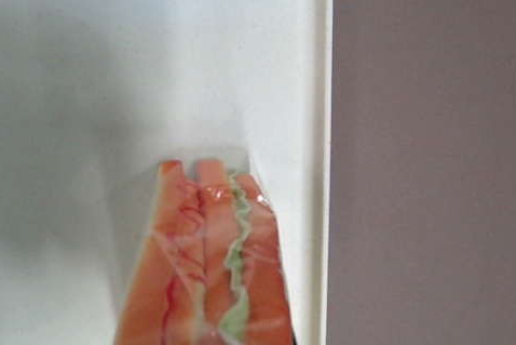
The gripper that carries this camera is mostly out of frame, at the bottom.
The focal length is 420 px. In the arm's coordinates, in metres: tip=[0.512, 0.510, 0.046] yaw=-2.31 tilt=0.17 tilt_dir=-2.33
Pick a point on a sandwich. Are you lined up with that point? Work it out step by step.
Sandwich: pixel (204, 288)
Where the gripper would land: (215, 332)
Error right in the image: about -0.005 m
Error up in the image: about 0.023 m
Image right, in the arm's axes = (cos(yaw), sin(yaw)) = (cos(-2.31), sin(-2.31)) = (-0.674, -0.739)
Image up, in the arm's axes = (-sin(yaw), cos(yaw)) = (0.739, -0.674)
Move = error right * image right + error up * image up = -0.005 * (-0.674, -0.739) + 0.023 * (0.739, -0.674) = (0.020, -0.012) m
Goal = tip + move = (0.512, 0.510) + (0.020, -0.012) = (0.532, 0.498) m
Distance to move = sqrt(0.020^2 + (-0.012)^2) = 0.023 m
Lined up (within 0.02 m)? 0.023 >= 0.02, so no
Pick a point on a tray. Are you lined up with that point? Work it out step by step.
Tray: pixel (21, 91)
Where the gripper would land: (215, 332)
Error right in the image: about -0.077 m
Error up in the image: about 0.095 m
Image right, in the arm's axes = (cos(yaw), sin(yaw)) = (cos(-2.31), sin(-2.31)) = (-0.674, -0.739)
Image up, in the arm's axes = (-sin(yaw), cos(yaw)) = (0.739, -0.674)
Move = error right * image right + error up * image up = -0.077 * (-0.674, -0.739) + 0.095 * (0.739, -0.674) = (0.122, -0.007) m
Goal = tip + move = (0.512, 0.510) + (0.122, -0.007) = (0.634, 0.503) m
Distance to move = sqrt(0.122^2 + (-0.007)^2) = 0.122 m
Lined up (within 0.02 m)? 0.122 >= 0.02, so no
